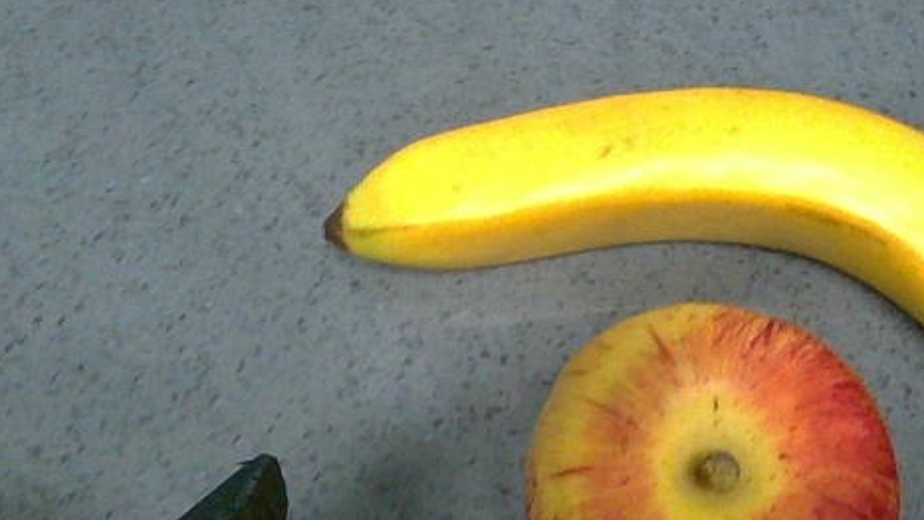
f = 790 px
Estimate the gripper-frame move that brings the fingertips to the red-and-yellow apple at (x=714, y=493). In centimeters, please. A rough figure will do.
2 to the right, 3 down, 2 forward
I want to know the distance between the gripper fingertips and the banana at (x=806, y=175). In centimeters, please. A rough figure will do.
12
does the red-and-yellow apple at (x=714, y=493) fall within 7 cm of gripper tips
yep
